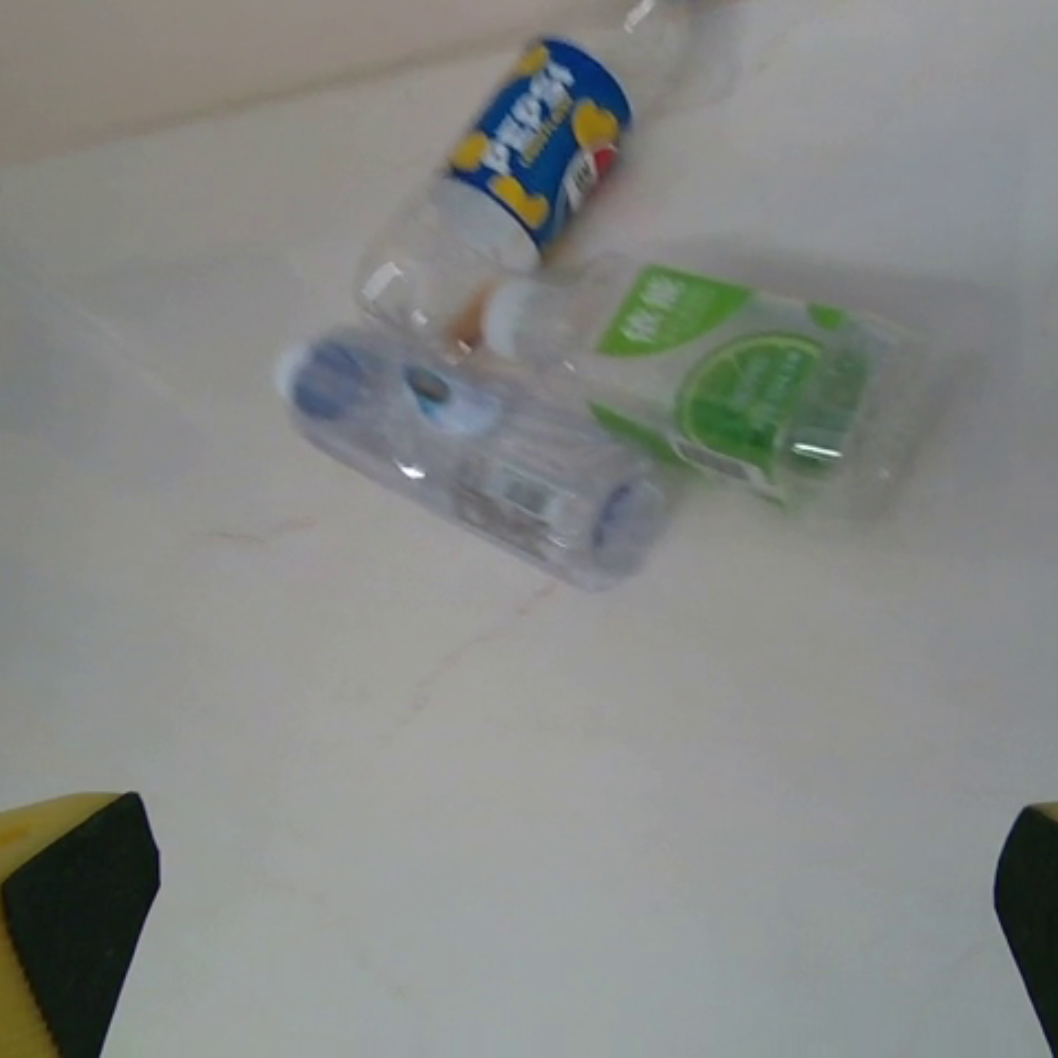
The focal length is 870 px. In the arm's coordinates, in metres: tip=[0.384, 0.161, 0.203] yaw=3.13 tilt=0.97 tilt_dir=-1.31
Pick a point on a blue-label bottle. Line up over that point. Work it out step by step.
Blue-label bottle: at (534, 150)
Going straight down, the gripper lands at: (805, 907)
Offset right in the image ≈ -0.067 m
Offset up in the image ≈ 0.280 m
Image right, in the arm's axes = (cos(yaw), sin(yaw)) = (cos(3.13), sin(3.13)) = (-1.000, 0.012)
Image up, in the arm's axes = (-sin(yaw), cos(yaw)) = (-0.012, -1.000)
Move = offset right × image right + offset up × image up = -0.067 × (-1.000, 0.012) + 0.280 × (-0.012, -1.000) = (0.064, -0.281) m
Goal = tip + move = (0.384, 0.161) + (0.064, -0.281) = (0.448, -0.120) m
Length of the move = √(0.064² + (-0.281)²) = 0.288 m
Lined up before the move (within 0.02 m)? 0.288 ≥ 0.02, so no
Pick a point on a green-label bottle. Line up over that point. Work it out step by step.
Green-label bottle: at (743, 386)
Going straight down, the gripper lands at: (805, 907)
Offset right in the image ≈ 0.006 m, ignoring height (the point only appears left of the landing spot because of the viewpoint)
Offset up in the image ≈ 0.144 m
Image right, in the arm's axes = (cos(yaw), sin(yaw)) = (cos(3.13), sin(3.13)) = (-1.000, 0.012)
Image up, in the arm's axes = (-sin(yaw), cos(yaw)) = (-0.012, -1.000)
Move = offset right × image right + offset up × image up = 0.006 × (-1.000, 0.012) + 0.144 × (-0.012, -1.000) = (-0.008, -0.144) m
Goal = tip + move = (0.384, 0.161) + (-0.008, -0.144) = (0.376, 0.017) m
Length of the move = √((-0.008)² + (-0.144)²) = 0.144 m
Lined up before the move (within 0.02 m)? 0.144 ≥ 0.02, so no
